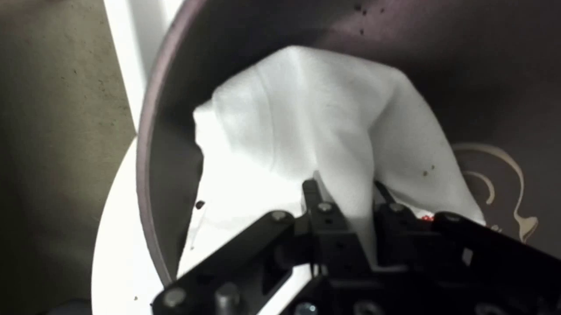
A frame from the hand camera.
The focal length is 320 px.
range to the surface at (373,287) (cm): 8.0
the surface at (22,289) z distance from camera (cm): 158.2
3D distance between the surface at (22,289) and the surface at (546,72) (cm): 211.5
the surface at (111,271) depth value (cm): 30.2
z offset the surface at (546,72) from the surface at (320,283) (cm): 5.2
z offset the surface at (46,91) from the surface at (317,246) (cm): 101.6
